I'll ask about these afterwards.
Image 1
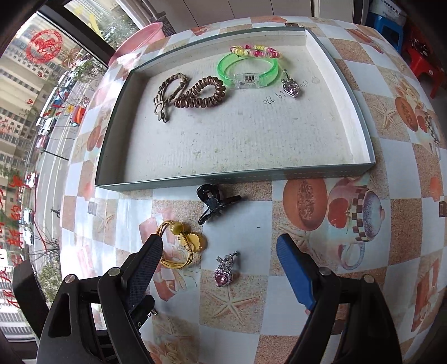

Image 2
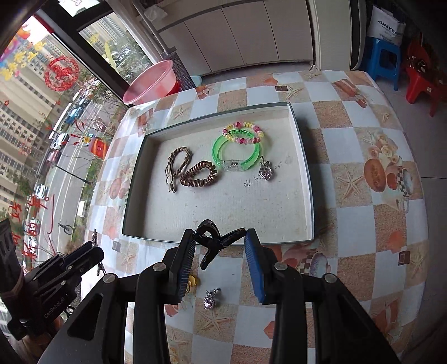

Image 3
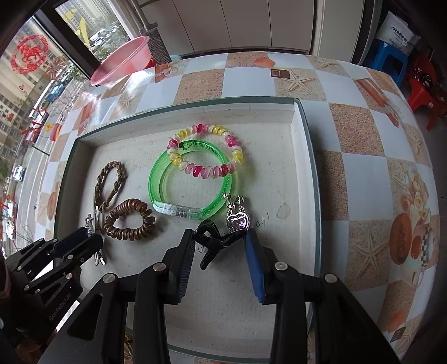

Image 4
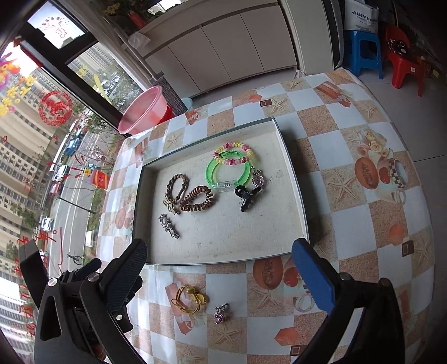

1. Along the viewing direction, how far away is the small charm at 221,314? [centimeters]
19.7 cm
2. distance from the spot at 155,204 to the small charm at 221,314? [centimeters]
24.5 cm
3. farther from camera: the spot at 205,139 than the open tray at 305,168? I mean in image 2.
yes
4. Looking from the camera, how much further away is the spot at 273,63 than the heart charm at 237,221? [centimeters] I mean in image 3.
5.1 cm
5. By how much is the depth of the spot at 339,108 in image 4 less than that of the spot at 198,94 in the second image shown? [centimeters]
13.5 cm
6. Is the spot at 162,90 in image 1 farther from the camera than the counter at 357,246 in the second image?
yes
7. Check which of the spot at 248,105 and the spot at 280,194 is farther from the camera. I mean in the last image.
the spot at 248,105
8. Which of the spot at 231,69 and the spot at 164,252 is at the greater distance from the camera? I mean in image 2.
the spot at 231,69
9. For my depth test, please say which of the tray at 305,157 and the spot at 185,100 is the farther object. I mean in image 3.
the spot at 185,100
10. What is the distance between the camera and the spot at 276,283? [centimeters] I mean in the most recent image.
19.5 cm
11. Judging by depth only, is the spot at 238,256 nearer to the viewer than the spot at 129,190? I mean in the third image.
yes
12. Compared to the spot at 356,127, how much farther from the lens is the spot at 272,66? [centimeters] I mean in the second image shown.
88.4 cm
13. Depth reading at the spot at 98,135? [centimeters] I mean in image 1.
24.6 cm
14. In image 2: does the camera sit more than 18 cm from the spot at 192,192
yes
